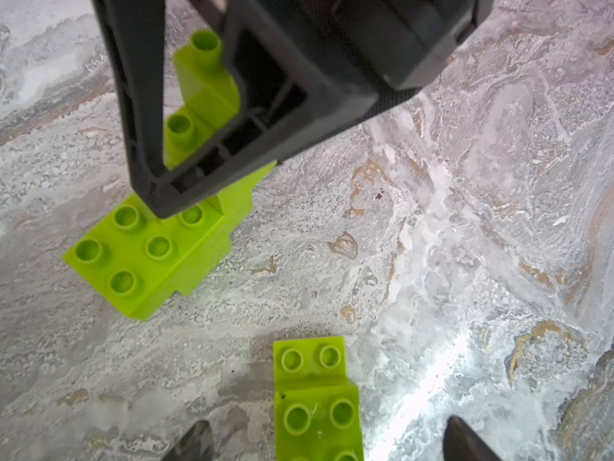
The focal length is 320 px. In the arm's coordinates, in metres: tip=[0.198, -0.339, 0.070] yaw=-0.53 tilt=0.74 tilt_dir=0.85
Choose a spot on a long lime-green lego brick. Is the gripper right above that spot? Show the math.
Long lime-green lego brick: pixel (316, 396)
Where the gripper would land: (320, 417)
Error right in the image ≈ -0.002 m
Error up in the image ≈ 0.007 m
Image right, in the arm's axes = (cos(yaw), sin(yaw)) = (cos(-0.53), sin(-0.53)) = (0.863, -0.506)
Image up, in the arm's axes = (-sin(yaw), cos(yaw)) = (0.506, 0.863)
Move = error right * image right + error up * image up = -0.002 * (0.863, -0.506) + 0.007 * (0.506, 0.863) = (0.002, 0.007) m
New position = tip + move = (0.198, -0.339) + (0.002, 0.007) = (0.200, -0.332) m
Distance to move = sqrt(0.002^2 + 0.007^2) = 0.007 m
Lined up (within 0.02 m)? 0.007 < 0.02, so yes
